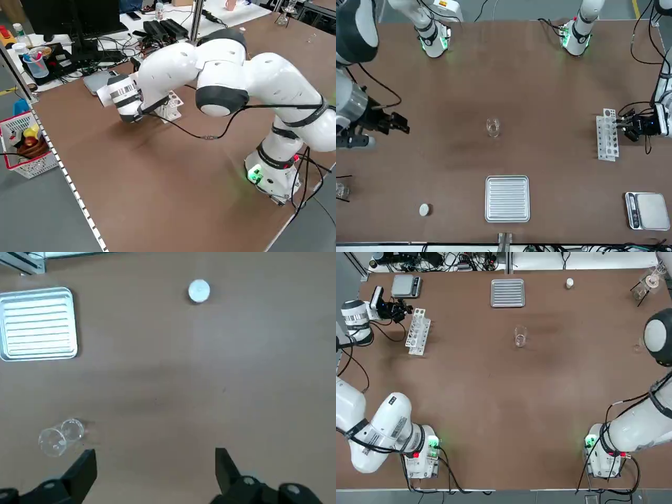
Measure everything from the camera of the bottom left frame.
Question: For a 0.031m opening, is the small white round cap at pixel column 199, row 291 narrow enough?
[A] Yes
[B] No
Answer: B

